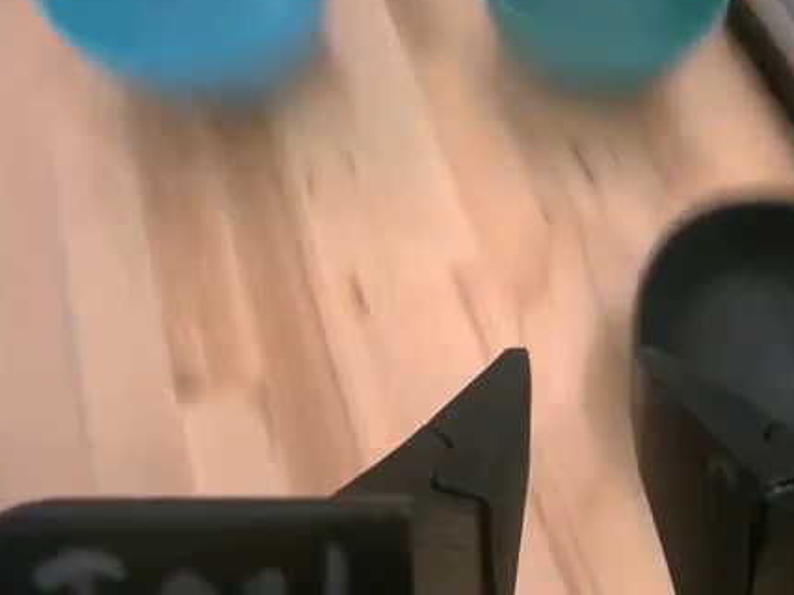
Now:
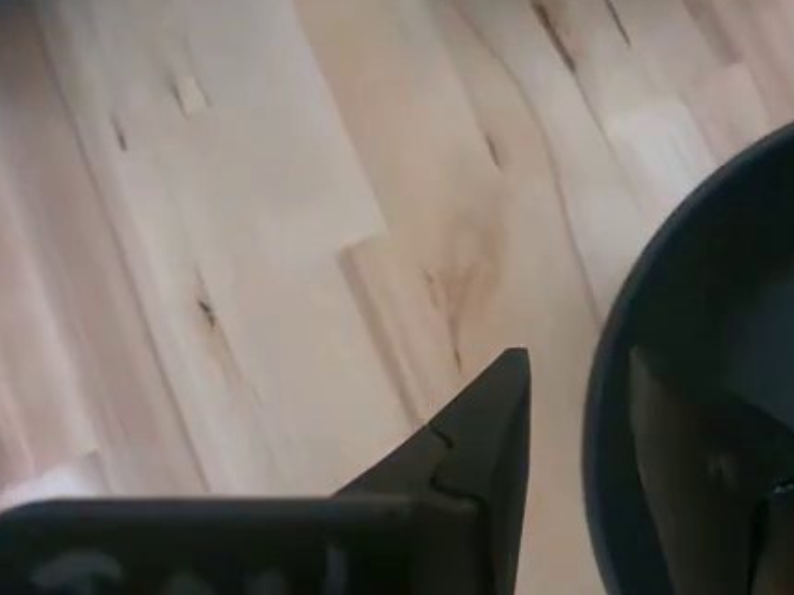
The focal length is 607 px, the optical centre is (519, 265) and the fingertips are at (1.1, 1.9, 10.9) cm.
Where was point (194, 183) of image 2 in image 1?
[358, 219]
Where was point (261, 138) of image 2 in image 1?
[405, 196]
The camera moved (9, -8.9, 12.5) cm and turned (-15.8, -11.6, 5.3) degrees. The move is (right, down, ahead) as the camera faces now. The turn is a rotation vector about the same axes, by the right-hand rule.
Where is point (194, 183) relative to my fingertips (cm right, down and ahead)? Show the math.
Same point in image 1: (358, 219)
Lens distortion: small
Without the rotation = (358, 219) rotated by (15.8, 11.6, -5.3) degrees = (468, 57)
Shift in x = 468 - 194 = 274 px
Pixels from centre = 468 - 519 = -51 px
Depth = (focal length * move right - pixels from centre * move ahead) / shift = (607 * 9 - (-51) * 12.5) / 274 = (5463 - (-637.5)) / 274 = 6100.5 / 274 = 22.3 cm
Right of the camera ≈ -12.1 cm
Down from the camera ≈ -3.0 cm
From the fingertips = (right, down, depth) - fingertips = (-12.1, -3.0, 22.3) - (1.1, 1.9, 10.9) = (-13.2, -4.9, 11.4) cm
Between the fingers? no
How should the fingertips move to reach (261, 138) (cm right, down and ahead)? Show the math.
Same point in image 1: (405, 196)
Lens distortion: small
Without the rotation = (405, 196) rotated by (15.8, 11.6, -5.3) degrees = (512, 25)
Shift in x = 512 - 261 = 251 px
Pixels from centre = 512 - 519 = -7 px
Depth = (focal length * move right - pixels from centre * move ahead) / shift = (607 * 9 - (-7) * 12.5) / 251 = (5463 - (-87.5)) / 251 = 5550.5 / 251 = 22.1 cm
Right of the camera = (x - centre x) * depth / focal length = (261 - 519) * 22.1 / 607 = -9.4 cm
Down from the camera = (y - centre y) * depth / focal length = (138 - 265) * 22.1 / 607 = -4.6 cm
From the fingertips = (right, down, depth) - fingertips = (-9.4, -4.6, 22.1) - (1.1, 1.9, 10.9) = (-10.5, -6.5, 11.2) cm
Between the fingers? no
